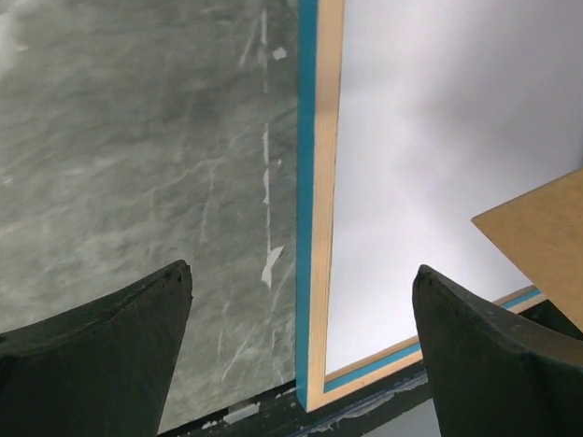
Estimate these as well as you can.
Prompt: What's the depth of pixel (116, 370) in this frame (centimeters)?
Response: 10 centimeters.

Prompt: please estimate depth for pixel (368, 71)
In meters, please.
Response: 0.24 meters.

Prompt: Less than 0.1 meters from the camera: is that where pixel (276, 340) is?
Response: No.

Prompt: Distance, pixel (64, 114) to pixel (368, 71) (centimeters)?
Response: 16 centimeters.

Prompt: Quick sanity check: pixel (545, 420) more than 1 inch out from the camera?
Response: Yes.

